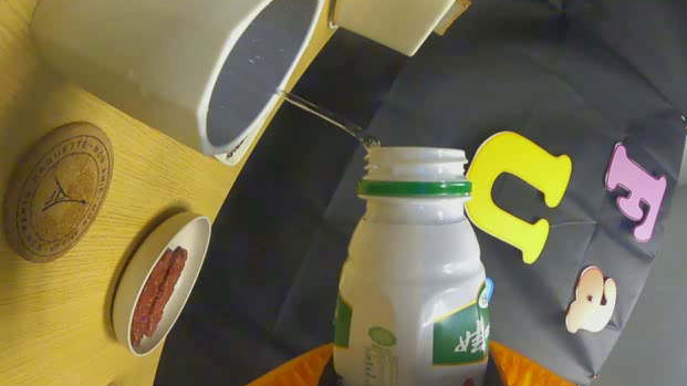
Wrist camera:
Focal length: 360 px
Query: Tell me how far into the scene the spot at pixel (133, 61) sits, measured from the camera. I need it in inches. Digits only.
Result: 3.7
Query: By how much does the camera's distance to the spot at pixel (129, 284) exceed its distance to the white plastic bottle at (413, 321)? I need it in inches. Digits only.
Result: 7.5
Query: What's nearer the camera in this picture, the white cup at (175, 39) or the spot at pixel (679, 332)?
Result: white cup at (175, 39)
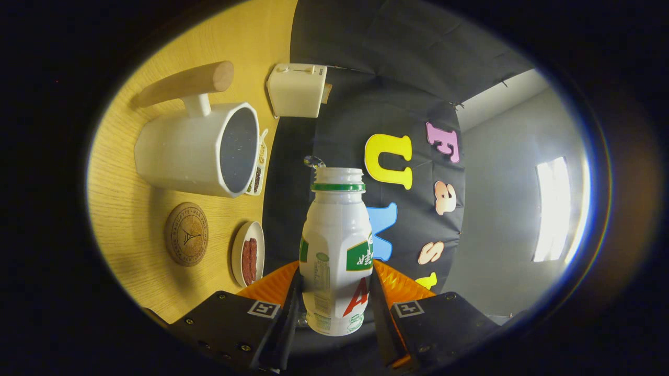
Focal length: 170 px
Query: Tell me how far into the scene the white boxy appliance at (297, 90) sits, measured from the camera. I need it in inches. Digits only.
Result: 15.6
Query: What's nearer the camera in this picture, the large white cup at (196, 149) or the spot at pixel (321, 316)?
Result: large white cup at (196, 149)
